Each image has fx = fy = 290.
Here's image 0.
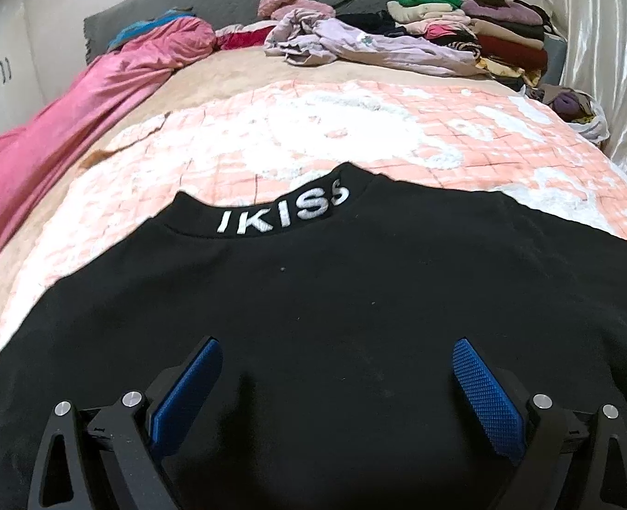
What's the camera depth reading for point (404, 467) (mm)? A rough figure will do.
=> 90
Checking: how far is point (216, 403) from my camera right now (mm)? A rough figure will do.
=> 116
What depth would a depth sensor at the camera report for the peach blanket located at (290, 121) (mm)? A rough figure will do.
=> 340
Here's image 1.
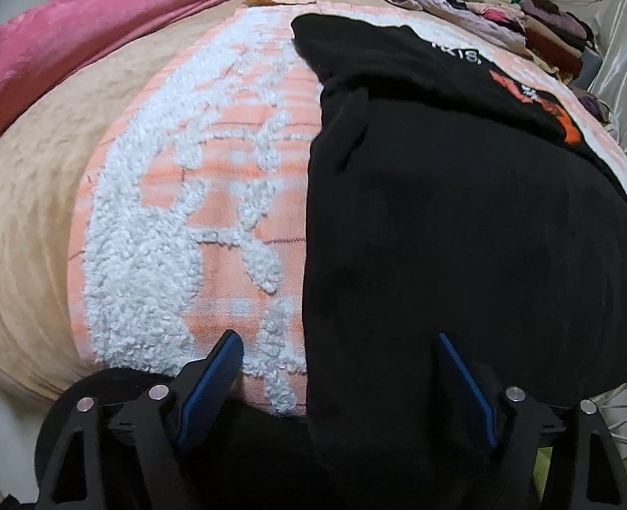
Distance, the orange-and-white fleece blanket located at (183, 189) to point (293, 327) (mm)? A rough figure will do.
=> 87
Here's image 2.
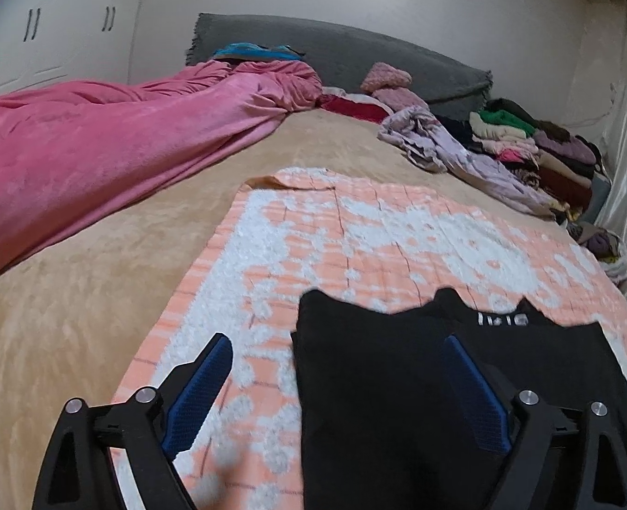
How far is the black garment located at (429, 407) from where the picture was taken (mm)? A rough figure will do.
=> 161
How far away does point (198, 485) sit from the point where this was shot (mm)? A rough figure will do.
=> 117
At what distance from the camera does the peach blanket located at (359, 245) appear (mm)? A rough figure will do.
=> 359
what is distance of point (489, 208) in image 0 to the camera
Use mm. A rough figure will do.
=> 189
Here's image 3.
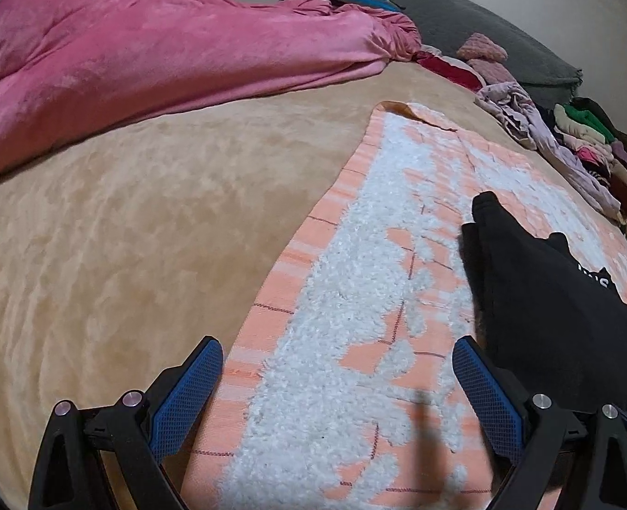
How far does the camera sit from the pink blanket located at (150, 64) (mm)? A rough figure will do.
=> 236
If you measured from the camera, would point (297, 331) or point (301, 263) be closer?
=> point (297, 331)
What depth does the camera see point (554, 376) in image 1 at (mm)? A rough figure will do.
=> 100
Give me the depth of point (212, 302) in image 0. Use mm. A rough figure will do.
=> 150
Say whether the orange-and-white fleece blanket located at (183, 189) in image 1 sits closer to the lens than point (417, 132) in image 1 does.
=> Yep
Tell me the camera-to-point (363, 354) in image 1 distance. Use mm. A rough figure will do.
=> 103
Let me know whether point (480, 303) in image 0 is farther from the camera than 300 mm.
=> Nope
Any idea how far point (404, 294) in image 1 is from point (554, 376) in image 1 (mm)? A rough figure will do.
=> 102
